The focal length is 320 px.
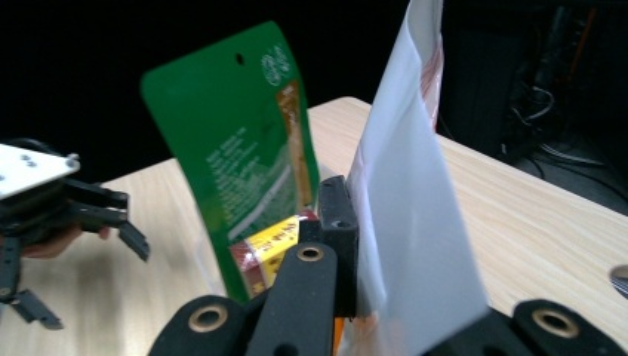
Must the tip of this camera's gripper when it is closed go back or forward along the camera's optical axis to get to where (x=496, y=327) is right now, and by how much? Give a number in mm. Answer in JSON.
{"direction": "back", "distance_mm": 61}

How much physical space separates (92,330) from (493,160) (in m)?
0.52

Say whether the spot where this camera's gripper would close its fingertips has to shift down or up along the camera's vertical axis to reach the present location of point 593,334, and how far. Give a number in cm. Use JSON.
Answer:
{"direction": "down", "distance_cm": 1.9}

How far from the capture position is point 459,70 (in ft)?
4.19

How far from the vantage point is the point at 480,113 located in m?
1.28

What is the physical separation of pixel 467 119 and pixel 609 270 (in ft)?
3.78

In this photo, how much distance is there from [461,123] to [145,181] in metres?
1.25

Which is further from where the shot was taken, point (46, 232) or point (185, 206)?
point (185, 206)

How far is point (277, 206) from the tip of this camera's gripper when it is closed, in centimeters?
14.4

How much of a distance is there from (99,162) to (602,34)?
1824 millimetres

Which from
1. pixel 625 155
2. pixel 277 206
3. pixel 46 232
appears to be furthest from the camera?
pixel 625 155

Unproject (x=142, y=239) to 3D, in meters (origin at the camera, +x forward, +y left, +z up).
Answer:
(0.316, 0.169, -0.061)

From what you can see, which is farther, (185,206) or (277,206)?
(185,206)

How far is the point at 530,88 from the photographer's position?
1387mm

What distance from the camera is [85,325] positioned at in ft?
1.04

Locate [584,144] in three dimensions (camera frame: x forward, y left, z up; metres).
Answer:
(1.450, -1.229, 0.151)

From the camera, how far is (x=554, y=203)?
0.37 m

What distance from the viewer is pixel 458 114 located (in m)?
1.36

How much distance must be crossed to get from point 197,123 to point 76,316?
297mm

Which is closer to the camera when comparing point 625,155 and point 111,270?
point 111,270

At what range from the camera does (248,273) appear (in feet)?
0.62

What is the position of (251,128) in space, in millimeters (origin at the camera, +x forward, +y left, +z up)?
(206, 40, 32)

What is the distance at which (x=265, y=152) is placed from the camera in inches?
8.81

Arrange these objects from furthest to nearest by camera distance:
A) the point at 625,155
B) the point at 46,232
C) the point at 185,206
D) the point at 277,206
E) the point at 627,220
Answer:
the point at 625,155 → the point at 185,206 → the point at 627,220 → the point at 46,232 → the point at 277,206

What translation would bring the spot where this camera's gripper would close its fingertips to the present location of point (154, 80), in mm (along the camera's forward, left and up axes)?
(27, 78, 49)

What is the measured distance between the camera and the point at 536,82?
139.5cm

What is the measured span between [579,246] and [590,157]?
1459 mm
